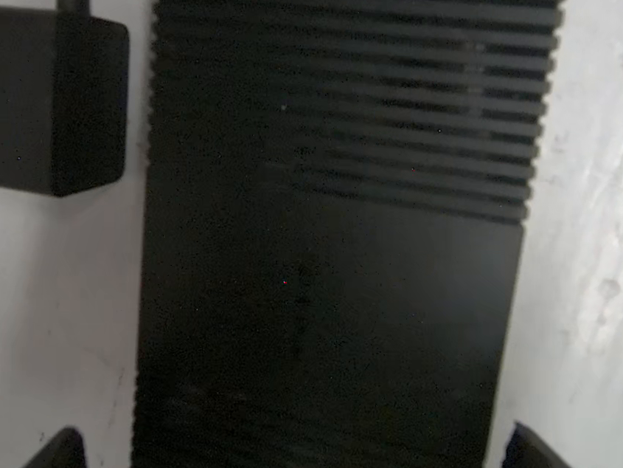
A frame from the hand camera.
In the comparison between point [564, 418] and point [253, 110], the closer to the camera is point [253, 110].
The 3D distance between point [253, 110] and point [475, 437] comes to 6.3 cm.
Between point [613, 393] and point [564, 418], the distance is 1.1 cm.
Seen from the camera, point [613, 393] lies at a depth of 10.9 cm.
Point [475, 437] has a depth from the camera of 8.9 cm.
